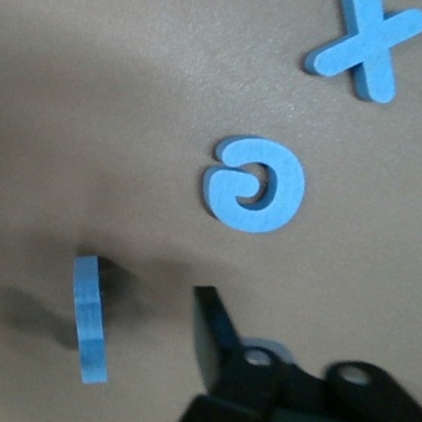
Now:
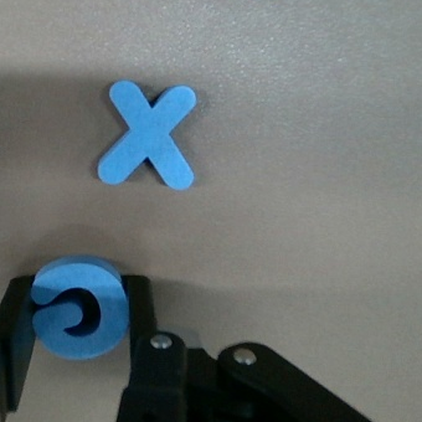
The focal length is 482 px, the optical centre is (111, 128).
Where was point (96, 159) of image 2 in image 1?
[308, 51]
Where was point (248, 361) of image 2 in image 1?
on the gripper
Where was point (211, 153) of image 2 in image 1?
[408, 83]
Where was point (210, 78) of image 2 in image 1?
out of view
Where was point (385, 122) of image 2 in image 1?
out of view
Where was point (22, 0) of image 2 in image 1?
out of view
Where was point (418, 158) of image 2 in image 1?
out of view
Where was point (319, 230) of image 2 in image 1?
out of view
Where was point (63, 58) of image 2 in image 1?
out of view
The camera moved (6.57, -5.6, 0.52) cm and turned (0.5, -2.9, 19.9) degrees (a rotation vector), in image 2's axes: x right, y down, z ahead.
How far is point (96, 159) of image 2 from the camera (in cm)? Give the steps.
Match in image 1: (308, 51)
Lens distortion: small
With the camera's turn undone = (308, 51) rotated by (-0.5, 2.9, -19.9) degrees = (298, -14)
Shift in x = 298 − 96 = 202 px
Pixels from centre = 298 − 111 = 187 px
Depth = (focal length × move right − pixels from centre × move ahead) ÷ shift = (482 × 6.57 − 187 × 0.52) ÷ 202 = (3166.74 − 97.24) ÷ 202 = 3069.5 ÷ 202 = 15.2 cm
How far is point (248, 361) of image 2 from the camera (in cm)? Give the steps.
Match in image 1: it moves with the camera, so can't triangulate
Depth by eye ≈ 10.6 cm
